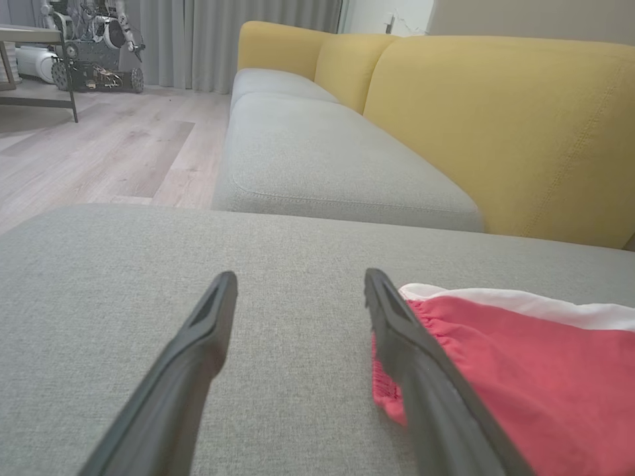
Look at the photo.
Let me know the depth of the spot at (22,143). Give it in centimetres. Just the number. 141.9
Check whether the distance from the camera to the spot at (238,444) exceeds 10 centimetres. Yes
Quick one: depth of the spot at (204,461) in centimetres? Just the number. 16.0
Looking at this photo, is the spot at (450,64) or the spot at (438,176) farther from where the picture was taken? spot at (450,64)
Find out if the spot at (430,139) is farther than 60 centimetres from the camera Yes
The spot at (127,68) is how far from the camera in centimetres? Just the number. 275.8
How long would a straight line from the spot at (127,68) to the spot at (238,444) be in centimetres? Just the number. 345.0
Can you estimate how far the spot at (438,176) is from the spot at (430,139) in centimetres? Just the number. 27.2
